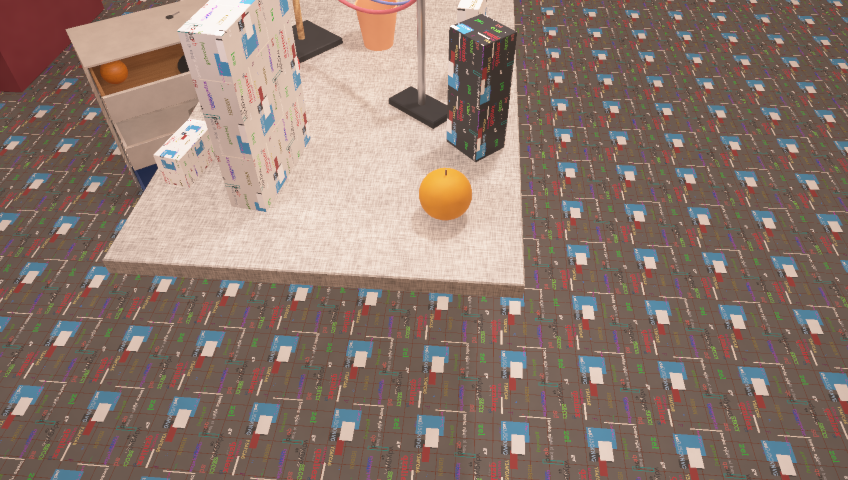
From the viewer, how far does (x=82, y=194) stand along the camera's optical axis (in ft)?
6.994

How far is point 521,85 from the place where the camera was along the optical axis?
260.6 cm

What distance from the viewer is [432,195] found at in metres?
0.869

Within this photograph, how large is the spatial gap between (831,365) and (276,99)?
158.9cm

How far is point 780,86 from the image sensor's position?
259.1 cm

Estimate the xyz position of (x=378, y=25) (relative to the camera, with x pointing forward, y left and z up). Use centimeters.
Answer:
(121.9, 9.0, 42.5)

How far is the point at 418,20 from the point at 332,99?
0.241 meters

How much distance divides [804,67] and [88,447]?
9.938 feet

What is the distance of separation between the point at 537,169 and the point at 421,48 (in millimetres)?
1264

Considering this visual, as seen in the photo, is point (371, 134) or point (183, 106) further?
point (183, 106)

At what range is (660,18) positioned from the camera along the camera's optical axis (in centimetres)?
302.4

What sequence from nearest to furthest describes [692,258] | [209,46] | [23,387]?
[209,46], [23,387], [692,258]

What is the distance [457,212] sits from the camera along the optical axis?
88.1cm

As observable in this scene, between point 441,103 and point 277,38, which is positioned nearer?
point 277,38

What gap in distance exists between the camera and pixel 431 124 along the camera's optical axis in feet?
3.513

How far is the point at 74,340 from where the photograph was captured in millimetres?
1705

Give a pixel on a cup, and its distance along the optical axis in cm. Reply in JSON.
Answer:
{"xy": [377, 25], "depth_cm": 121.9}

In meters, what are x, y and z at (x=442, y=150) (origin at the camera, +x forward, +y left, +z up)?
(1.034, -0.031, 0.150)
